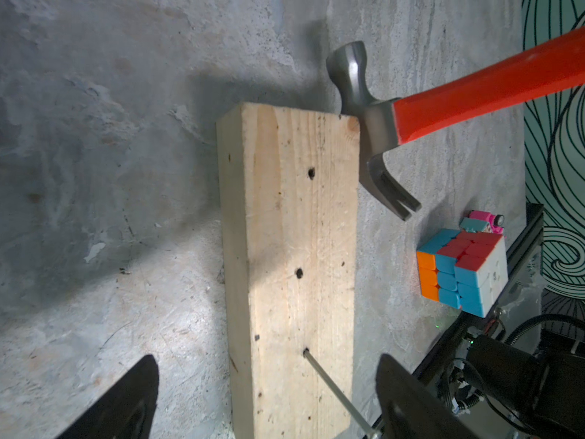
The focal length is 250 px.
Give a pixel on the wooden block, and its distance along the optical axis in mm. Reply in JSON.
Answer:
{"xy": [285, 228], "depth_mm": 131}

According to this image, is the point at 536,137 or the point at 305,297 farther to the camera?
the point at 536,137

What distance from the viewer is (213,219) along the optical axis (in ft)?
0.486

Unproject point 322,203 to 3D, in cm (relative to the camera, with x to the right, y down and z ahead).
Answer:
(1.6, -0.8, 14.5)

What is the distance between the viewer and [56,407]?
0.362ft

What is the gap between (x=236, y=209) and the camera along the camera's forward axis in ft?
0.416

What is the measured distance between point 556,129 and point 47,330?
0.657m

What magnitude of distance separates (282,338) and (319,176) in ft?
0.289

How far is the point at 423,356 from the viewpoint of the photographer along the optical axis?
0.315 metres

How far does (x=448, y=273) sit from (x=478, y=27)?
255mm

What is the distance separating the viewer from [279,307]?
135 mm

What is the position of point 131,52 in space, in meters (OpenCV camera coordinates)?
(-0.081, -0.078, 0.116)

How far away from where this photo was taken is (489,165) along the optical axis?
35.7 centimetres

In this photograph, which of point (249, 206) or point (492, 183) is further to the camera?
point (492, 183)

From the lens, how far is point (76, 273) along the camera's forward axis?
4.36 inches

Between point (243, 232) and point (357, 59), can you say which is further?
point (357, 59)

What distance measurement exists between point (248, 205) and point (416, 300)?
0.253 m

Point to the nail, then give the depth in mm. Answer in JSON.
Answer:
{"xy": [334, 388], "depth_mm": 136}

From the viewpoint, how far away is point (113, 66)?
11.2 centimetres
